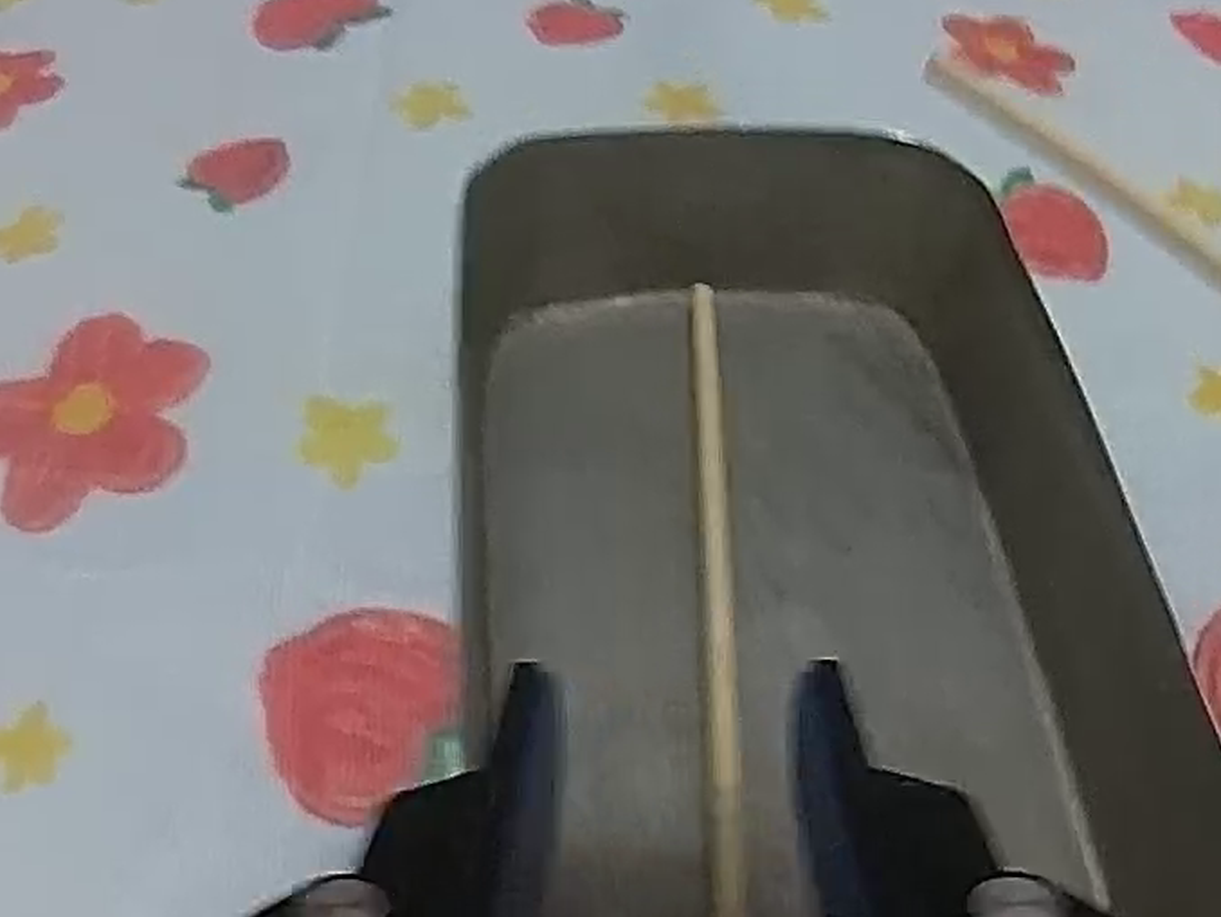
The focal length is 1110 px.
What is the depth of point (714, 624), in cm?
23.0
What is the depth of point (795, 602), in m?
0.235
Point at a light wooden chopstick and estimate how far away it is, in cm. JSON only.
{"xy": [705, 321], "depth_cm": 28.3}
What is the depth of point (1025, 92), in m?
0.380
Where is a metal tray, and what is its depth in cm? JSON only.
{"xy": [935, 532], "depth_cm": 25.0}
